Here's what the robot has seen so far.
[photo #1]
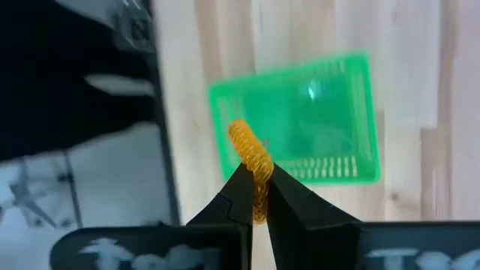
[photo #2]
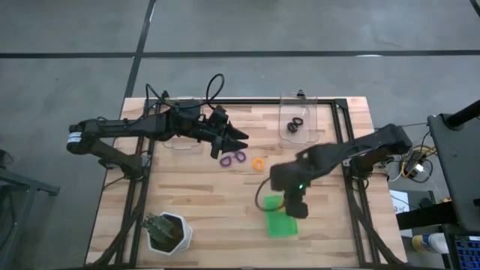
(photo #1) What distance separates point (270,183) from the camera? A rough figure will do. 3 in
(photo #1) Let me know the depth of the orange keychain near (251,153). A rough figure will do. 4 in
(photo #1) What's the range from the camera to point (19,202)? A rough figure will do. 77 in
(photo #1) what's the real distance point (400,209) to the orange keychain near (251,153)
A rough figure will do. 9 in
